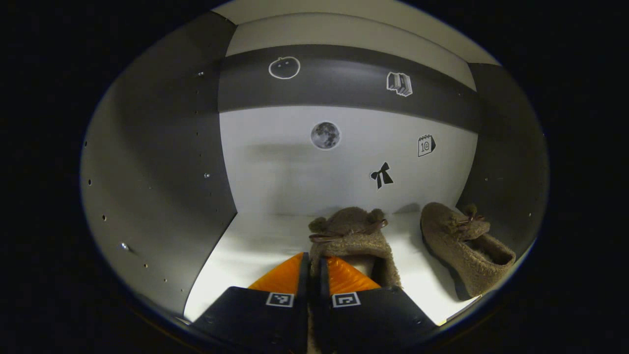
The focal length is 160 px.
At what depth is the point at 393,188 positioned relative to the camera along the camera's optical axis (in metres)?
0.235

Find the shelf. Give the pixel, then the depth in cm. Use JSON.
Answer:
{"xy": [245, 246], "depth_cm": 19.4}

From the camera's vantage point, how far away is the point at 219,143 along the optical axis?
0.204 metres

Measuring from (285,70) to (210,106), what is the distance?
0.117m

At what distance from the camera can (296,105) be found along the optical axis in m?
0.183

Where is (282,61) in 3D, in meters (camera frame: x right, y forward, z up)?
(-0.042, 0.151, 0.180)

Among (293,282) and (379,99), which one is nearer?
(293,282)

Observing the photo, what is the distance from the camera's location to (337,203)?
0.252m

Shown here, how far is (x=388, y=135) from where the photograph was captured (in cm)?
19.6

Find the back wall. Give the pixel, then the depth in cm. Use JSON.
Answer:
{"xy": [295, 172], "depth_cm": 22.9}

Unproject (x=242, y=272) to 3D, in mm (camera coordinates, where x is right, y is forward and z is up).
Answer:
(-90, 151, -132)

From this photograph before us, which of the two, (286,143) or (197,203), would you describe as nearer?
(197,203)

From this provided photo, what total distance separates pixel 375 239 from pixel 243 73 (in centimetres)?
28.3

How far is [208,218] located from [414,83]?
14.55 inches

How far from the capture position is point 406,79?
0.151 metres

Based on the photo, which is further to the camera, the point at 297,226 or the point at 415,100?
the point at 297,226

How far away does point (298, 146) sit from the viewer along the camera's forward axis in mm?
211

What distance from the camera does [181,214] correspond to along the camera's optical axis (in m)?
0.124

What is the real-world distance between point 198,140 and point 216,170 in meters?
0.064
